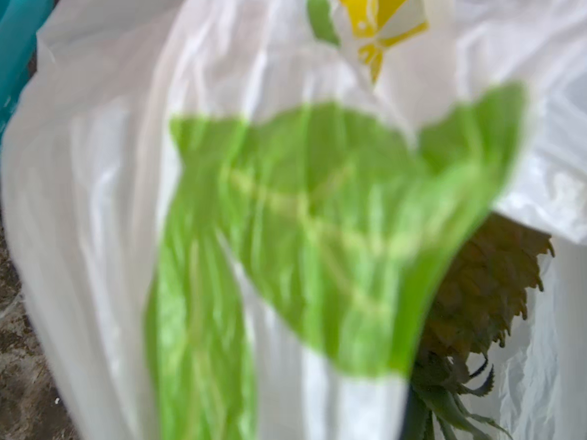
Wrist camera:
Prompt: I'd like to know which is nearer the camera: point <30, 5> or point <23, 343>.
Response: Point <30, 5>

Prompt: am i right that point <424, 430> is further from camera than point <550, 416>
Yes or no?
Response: No

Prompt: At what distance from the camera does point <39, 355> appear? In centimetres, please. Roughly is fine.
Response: 18 cm

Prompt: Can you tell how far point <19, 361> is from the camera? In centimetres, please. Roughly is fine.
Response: 18 cm

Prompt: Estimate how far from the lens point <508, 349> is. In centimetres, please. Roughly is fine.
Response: 31 cm

